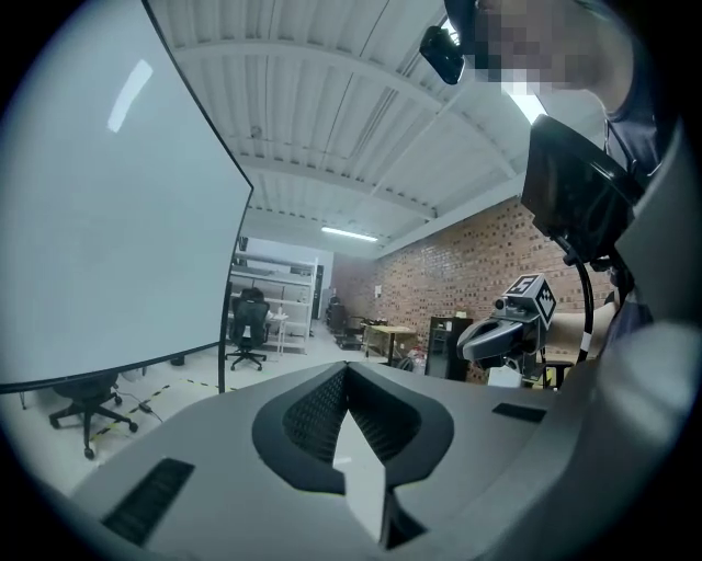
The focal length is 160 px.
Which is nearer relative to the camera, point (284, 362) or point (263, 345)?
point (284, 362)

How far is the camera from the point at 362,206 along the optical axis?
280.1 cm

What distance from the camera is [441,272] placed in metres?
2.459

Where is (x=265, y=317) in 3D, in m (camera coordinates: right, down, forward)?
(-1.127, 0.600, 2.179)

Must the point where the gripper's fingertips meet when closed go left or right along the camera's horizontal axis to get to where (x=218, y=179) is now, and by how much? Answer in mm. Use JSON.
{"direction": "left", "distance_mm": 564}

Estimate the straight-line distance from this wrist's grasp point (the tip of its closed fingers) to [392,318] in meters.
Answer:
3.720

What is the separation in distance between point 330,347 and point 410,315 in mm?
2066

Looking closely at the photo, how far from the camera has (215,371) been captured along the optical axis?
1619mm

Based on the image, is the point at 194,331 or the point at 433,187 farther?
the point at 433,187

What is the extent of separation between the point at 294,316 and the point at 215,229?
13.070 ft

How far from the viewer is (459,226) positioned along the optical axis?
221.1 cm

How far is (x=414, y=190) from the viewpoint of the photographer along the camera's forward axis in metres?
2.343

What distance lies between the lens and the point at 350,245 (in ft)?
14.329

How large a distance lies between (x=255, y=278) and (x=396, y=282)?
306.9 cm

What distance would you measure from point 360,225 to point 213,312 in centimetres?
352.8

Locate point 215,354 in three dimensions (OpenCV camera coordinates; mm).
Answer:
(-2082, 1279, 2100)

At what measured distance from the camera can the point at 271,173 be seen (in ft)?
6.544

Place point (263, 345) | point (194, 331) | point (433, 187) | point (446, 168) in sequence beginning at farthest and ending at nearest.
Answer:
1. point (263, 345)
2. point (433, 187)
3. point (446, 168)
4. point (194, 331)

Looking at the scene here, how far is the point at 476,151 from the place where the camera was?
1372 mm

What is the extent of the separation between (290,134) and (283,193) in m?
1.321

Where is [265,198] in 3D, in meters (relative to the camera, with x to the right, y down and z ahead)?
(-1.575, -1.513, 2.933)

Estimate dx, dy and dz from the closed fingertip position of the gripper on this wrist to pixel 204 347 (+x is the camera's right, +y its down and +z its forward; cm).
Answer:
(-64.8, 27.9, 47.1)

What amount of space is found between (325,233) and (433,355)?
138.03 inches

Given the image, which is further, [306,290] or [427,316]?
[306,290]

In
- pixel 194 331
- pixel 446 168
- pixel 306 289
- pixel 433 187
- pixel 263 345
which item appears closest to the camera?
pixel 194 331

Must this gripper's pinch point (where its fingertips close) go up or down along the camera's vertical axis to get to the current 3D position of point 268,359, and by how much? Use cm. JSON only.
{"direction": "down", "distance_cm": 138.5}

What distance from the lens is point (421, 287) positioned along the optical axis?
2.850m
